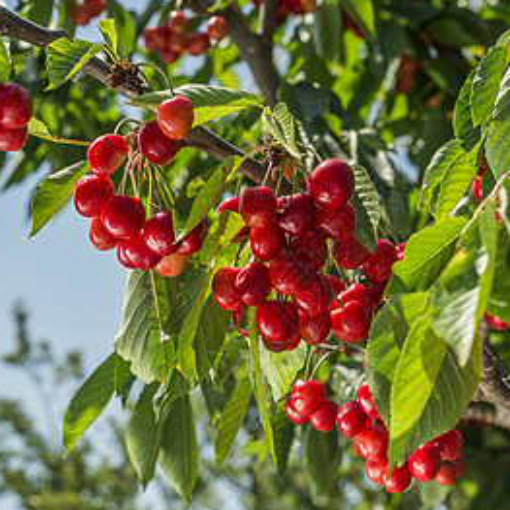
Would you say the cluster of cherries at (305, 262) sits under 0.3m away from the camera? Return a boolean.
false
What depth does the camera see the surface at (270, 373) at in metres? A rough figure will do. Use a full sentence.
The surface at (270, 373) is at a depth of 0.70m.
how far away is the surface at (505, 148) from the camera in this shot
(in metres) A rough figure will do. Use a full sentence.
The distance from the camera to the surface at (505, 148) is 0.63m.
Has the surface at (377, 264) got more than 0.39m of space between it and the camera? Return a boolean.
true
Quick one: depth of the surface at (297, 406) in metres? A rough figure will do. Use a full sentence.
The distance between the lens and the surface at (297, 406) is 0.79m.
